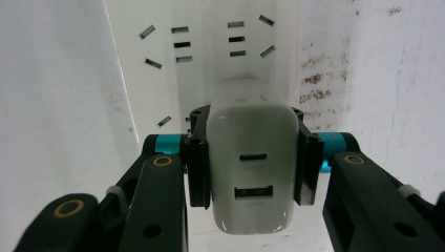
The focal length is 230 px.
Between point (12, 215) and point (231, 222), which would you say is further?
point (12, 215)

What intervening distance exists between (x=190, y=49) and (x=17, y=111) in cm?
11.3

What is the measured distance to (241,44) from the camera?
0.106 meters

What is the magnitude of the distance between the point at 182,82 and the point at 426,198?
0.727 feet

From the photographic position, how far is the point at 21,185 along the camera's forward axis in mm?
150

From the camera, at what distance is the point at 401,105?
15.7cm

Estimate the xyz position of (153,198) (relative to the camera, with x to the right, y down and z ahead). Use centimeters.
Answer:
(-1.8, 1.9, 6.0)

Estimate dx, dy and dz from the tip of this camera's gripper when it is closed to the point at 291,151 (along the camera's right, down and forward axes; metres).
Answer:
(0.016, 0.001, -0.030)

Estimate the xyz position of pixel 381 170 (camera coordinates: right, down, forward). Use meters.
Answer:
(0.049, 0.013, 0.069)

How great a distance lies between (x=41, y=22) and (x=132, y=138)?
3.06 inches

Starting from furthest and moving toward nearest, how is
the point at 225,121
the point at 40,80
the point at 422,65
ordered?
the point at 422,65 > the point at 40,80 > the point at 225,121

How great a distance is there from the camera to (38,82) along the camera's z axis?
0.129 metres

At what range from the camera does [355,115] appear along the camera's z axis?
156 millimetres

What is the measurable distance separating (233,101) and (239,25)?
4.4cm

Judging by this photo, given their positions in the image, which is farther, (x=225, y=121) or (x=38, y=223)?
(x=225, y=121)

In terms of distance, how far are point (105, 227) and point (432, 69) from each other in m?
0.204

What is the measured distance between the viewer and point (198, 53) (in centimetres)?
10.6

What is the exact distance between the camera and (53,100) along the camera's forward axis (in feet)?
0.437

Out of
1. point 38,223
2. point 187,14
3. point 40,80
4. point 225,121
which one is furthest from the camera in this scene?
point 40,80

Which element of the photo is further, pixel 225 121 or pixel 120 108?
pixel 120 108

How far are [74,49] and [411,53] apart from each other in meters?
0.204

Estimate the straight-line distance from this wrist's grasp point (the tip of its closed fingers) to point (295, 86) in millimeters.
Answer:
41

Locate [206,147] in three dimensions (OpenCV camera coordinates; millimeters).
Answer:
(-5, 7, 82)

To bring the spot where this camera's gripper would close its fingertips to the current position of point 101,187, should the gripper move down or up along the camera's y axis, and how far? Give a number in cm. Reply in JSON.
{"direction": "down", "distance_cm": 3.4}

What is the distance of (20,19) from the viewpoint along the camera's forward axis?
0.118 m

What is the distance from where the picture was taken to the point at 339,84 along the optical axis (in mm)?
147

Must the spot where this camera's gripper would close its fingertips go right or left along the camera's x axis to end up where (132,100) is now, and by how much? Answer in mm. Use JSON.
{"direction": "left", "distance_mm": 52}
